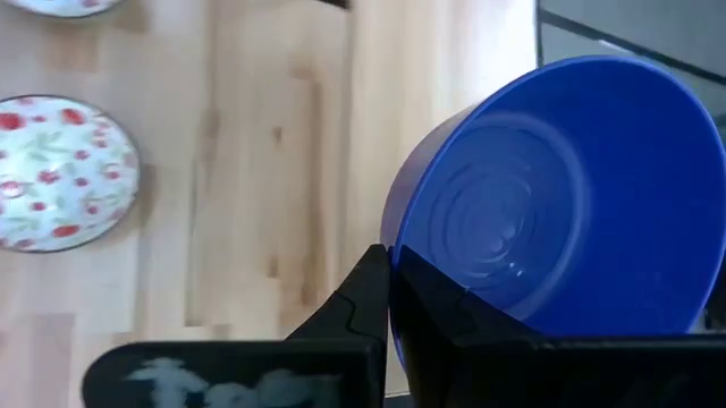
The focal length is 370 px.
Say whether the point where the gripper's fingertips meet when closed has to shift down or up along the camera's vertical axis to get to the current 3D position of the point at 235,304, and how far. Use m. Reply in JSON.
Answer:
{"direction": "down", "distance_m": 0.083}

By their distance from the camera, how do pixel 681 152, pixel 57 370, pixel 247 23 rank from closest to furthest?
pixel 681 152, pixel 57 370, pixel 247 23

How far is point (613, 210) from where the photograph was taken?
0.15m

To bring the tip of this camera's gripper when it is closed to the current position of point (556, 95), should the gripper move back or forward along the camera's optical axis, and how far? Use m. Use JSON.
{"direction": "forward", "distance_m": 0.019}

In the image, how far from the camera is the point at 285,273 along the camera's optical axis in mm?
397

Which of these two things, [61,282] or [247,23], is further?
[247,23]

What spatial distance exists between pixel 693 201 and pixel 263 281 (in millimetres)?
349

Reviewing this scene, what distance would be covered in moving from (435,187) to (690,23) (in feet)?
10.36

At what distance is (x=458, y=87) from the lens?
1.075 feet

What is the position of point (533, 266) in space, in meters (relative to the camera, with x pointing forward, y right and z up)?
(0.161, 0.076, -0.027)

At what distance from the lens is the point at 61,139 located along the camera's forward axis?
1.027 feet

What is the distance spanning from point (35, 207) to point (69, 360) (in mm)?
134

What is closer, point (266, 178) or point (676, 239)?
point (676, 239)

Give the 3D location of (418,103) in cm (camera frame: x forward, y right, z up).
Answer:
(30.9, 4.7, 8.5)

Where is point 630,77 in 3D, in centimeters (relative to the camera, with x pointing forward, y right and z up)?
(11.6, 8.5, 4.0)

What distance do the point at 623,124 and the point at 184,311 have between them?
0.37 meters

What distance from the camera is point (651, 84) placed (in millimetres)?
116

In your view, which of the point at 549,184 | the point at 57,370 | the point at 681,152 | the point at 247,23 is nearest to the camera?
the point at 681,152

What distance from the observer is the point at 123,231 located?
1.116 feet

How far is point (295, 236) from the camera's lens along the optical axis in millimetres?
406

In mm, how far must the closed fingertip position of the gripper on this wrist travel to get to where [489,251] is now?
63

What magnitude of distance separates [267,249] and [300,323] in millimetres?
88

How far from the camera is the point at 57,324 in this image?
0.31 m

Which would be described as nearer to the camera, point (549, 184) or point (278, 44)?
point (549, 184)

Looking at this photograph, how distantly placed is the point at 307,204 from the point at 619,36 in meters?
2.34

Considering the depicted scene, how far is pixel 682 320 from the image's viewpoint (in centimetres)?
13.1

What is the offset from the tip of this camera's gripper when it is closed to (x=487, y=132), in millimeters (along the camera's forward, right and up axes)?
(30, 37, 46)
